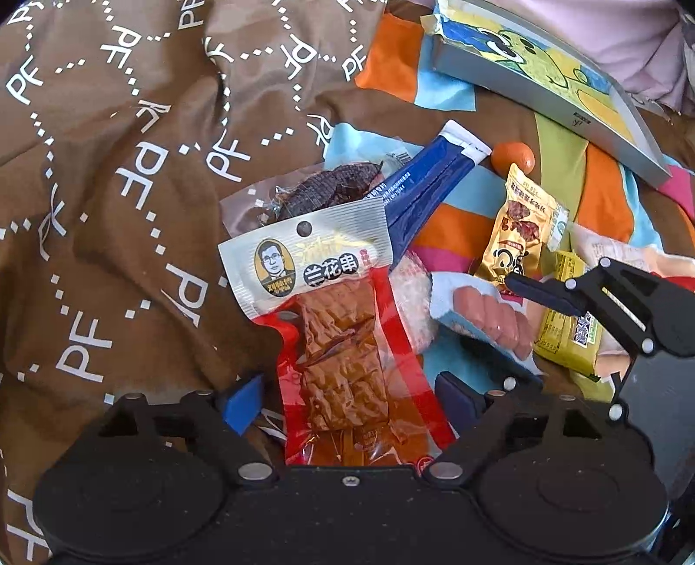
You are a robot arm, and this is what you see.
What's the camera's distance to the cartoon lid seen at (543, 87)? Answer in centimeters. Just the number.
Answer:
22.0
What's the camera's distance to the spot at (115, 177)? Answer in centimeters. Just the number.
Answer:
12.1
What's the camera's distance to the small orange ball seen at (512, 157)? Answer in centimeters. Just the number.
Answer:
21.6
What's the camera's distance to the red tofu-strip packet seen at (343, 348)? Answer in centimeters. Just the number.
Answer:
13.8
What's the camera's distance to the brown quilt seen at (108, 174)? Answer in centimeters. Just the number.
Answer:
12.1
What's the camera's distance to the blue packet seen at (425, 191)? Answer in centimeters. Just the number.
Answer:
19.6
